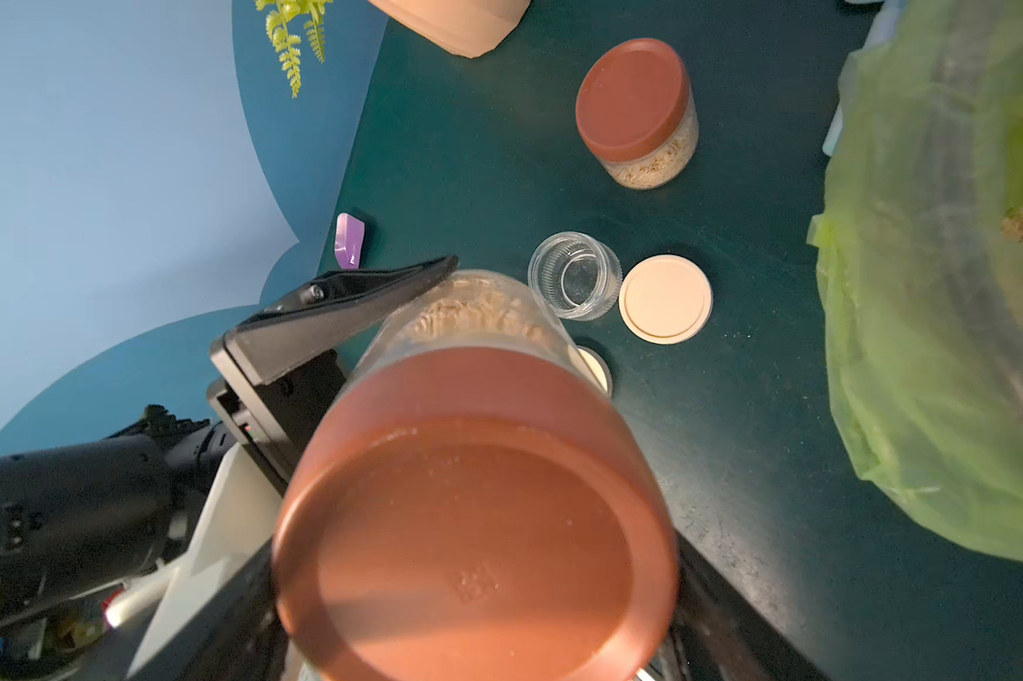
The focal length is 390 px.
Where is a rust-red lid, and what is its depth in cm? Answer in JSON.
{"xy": [477, 569], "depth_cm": 7.5}
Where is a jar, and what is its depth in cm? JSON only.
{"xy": [637, 121], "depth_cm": 30.0}
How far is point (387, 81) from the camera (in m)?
0.621
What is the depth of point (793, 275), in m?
0.331
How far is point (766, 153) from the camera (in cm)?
34.3
